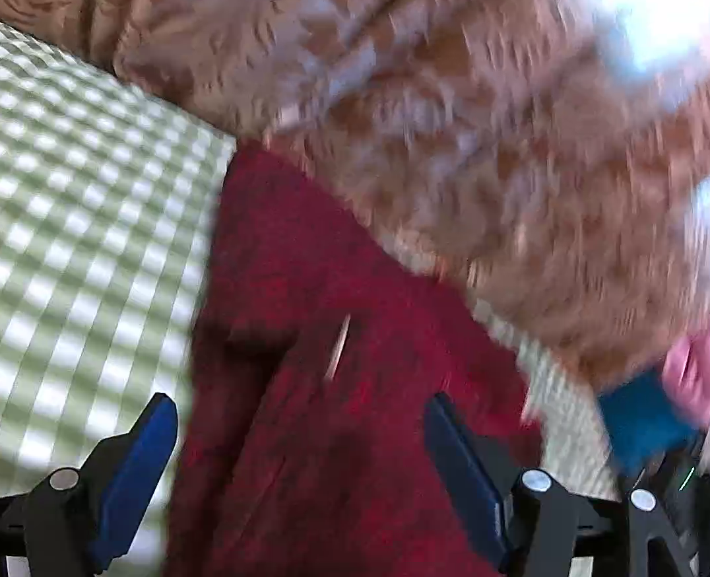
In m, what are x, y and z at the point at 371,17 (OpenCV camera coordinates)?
(0.025, -0.255, 0.322)

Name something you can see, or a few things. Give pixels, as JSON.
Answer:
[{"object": "small dark red fleece garment", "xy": [331, 449]}]

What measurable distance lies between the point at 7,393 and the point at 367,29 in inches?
15.77

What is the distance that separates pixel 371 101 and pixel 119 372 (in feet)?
1.238

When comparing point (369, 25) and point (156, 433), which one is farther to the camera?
point (369, 25)

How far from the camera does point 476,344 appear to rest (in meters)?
0.470

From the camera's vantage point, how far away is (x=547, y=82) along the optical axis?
16.08 inches

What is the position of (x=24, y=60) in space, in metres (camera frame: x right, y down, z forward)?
(-0.307, -0.228, 0.246)

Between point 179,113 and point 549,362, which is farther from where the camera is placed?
point 549,362

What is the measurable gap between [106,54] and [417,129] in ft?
1.167

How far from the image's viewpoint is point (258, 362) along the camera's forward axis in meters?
0.245

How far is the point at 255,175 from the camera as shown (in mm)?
314

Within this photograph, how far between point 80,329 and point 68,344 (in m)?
0.012

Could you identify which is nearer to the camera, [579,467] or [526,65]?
[526,65]

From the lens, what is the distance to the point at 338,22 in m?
0.318

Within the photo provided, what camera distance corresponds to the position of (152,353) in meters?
0.217

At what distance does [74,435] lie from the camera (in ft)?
0.510

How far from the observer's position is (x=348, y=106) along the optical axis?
0.434 meters
